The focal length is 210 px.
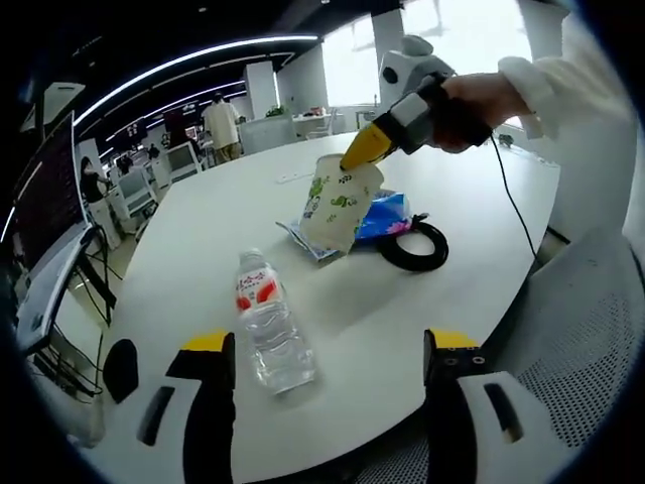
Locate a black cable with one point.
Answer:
(414, 247)

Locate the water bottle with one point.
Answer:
(270, 323)

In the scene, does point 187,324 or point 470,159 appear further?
point 470,159

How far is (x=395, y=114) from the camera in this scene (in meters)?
0.158

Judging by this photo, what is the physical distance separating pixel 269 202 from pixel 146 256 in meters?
0.334

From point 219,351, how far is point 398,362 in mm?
158

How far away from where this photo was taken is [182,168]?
207.0 centimetres

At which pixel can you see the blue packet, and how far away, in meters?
(388, 214), 0.312 meters

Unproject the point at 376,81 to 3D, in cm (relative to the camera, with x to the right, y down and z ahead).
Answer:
(78.6, -263.6, 277.4)

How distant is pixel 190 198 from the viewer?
24.09 inches

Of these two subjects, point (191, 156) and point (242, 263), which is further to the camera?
point (191, 156)

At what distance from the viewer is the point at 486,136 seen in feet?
0.563

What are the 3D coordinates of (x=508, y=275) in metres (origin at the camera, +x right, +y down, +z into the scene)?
(0.255, 0.052, 0.220)

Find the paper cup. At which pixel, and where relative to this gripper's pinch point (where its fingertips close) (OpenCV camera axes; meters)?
(341, 203), offset (0.013, -0.082, 0.063)

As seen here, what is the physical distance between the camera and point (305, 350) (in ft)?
0.534

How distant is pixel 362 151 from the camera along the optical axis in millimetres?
174

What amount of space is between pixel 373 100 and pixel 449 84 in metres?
3.727

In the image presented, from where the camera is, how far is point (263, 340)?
15.7 cm

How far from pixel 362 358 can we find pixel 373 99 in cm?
389.1

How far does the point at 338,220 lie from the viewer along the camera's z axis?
18.9cm

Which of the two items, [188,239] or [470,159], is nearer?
[188,239]

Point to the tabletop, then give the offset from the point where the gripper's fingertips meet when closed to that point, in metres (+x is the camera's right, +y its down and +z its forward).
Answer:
(222,217), offset (-0.246, -0.101, 0.324)
